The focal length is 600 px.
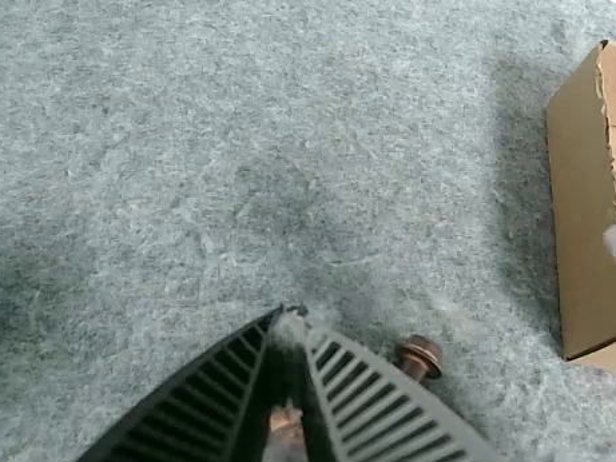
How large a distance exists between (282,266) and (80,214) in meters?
0.082

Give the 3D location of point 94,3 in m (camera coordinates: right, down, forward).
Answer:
(-0.102, -0.109, 0.293)

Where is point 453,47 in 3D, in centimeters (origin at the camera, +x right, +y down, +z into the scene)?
(8.2, -10.3, 33.8)

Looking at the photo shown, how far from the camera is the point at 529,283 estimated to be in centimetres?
27.2

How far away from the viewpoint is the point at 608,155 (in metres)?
0.257

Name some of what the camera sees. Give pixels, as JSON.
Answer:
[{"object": "copper-coloured bolt shaft", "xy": [286, 422]}]

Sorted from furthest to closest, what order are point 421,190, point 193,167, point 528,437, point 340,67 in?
point 340,67 > point 421,190 > point 193,167 > point 528,437

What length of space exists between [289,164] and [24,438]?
0.149 m

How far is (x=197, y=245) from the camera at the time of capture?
0.244 meters

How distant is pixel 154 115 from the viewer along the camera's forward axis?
269mm

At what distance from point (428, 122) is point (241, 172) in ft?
0.341

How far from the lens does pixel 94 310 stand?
22.2 centimetres

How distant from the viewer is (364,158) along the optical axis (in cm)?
28.5

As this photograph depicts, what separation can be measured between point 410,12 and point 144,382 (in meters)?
0.249

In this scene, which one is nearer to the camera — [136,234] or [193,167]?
[136,234]

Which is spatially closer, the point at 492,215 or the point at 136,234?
the point at 136,234

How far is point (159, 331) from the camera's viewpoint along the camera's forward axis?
22.4cm

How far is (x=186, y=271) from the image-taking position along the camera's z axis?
23.7cm
